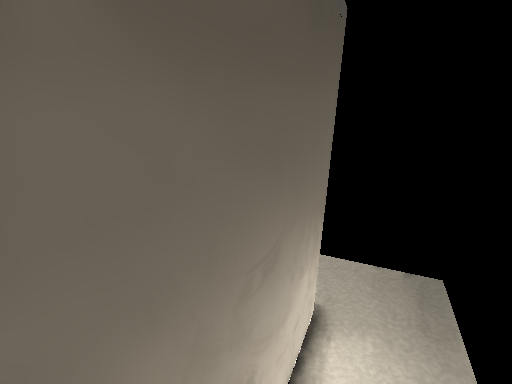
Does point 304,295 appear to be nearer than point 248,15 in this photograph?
No

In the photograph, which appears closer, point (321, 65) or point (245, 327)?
point (245, 327)

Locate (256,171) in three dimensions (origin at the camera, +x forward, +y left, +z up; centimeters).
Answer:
(106.9, -0.2, 7.1)

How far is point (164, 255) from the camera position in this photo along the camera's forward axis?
25.35 inches

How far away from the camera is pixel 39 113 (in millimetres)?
370

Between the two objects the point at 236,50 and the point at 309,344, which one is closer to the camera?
the point at 236,50

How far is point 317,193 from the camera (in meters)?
2.31

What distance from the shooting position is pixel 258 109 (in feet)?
3.30

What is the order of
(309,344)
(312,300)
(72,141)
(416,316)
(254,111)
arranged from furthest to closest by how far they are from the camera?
1. (416,316)
2. (312,300)
3. (309,344)
4. (254,111)
5. (72,141)

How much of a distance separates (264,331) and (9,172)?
1.35 meters

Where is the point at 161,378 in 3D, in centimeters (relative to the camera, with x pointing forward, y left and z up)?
(70.0, 21.3, -42.1)

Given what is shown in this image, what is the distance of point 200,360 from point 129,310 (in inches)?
16.00

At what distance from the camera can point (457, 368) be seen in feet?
8.30

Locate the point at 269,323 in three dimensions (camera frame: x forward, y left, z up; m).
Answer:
(1.538, -0.067, -0.651)

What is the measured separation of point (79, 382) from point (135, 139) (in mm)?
394

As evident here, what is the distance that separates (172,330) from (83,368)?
0.24 metres

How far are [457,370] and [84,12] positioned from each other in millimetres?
3268

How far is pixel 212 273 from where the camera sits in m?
0.86

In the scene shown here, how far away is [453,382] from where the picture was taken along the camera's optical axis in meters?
2.40

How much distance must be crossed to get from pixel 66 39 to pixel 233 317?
3.060 feet

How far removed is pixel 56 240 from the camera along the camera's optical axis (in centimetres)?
41.4

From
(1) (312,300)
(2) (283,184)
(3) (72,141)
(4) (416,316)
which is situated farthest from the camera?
(4) (416,316)

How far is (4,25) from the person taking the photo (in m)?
0.32
